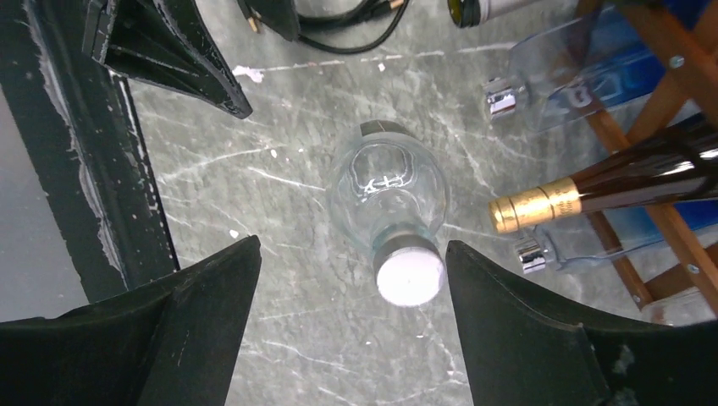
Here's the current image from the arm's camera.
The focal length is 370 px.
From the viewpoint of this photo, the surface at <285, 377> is 49cm away.
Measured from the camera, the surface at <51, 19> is 34cm away.
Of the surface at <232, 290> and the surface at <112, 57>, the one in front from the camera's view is the surface at <232, 290>.
